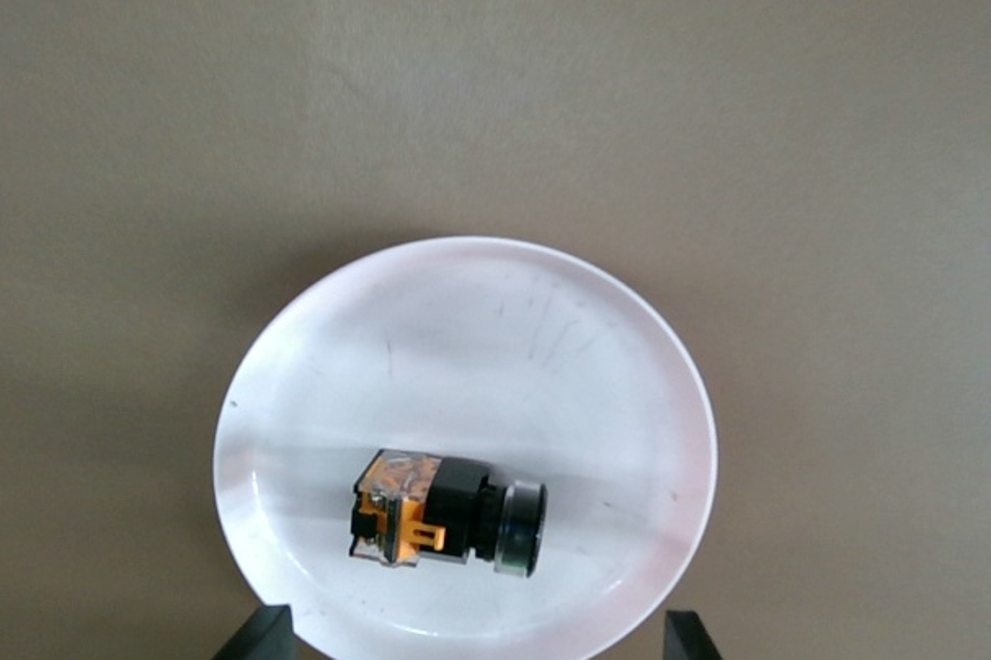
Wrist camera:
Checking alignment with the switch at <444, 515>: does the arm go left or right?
left

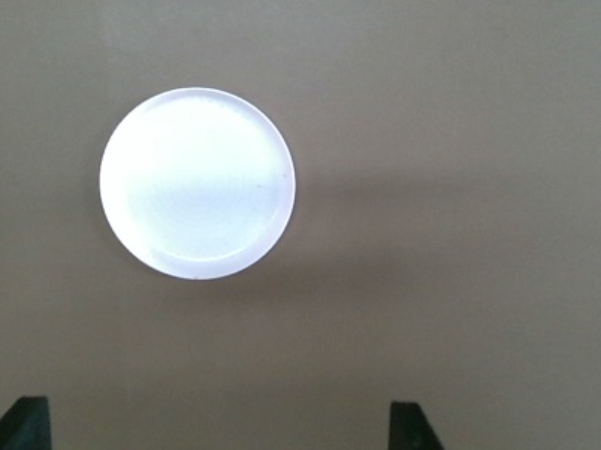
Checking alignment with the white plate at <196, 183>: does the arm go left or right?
left

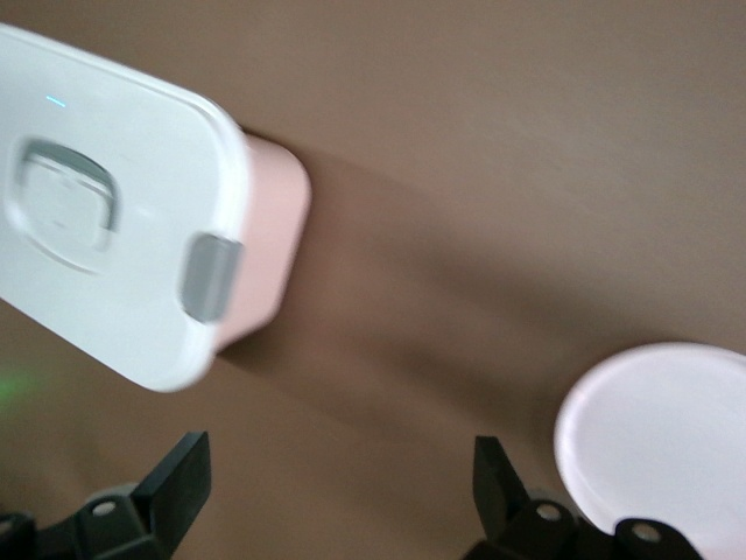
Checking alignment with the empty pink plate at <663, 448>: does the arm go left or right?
right

